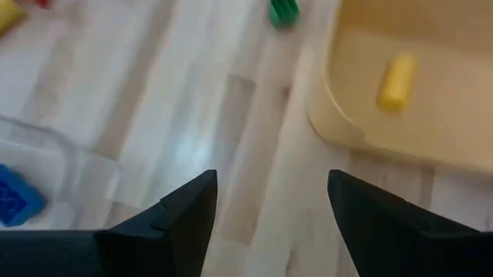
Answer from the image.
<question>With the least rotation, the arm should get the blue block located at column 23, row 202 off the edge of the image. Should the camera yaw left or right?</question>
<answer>right</answer>
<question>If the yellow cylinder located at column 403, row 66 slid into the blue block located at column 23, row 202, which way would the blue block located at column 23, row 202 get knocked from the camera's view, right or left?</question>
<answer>left</answer>
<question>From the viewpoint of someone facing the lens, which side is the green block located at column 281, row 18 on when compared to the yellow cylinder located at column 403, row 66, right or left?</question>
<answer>right</answer>
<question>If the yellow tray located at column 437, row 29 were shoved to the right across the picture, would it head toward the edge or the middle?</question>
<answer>the edge</answer>
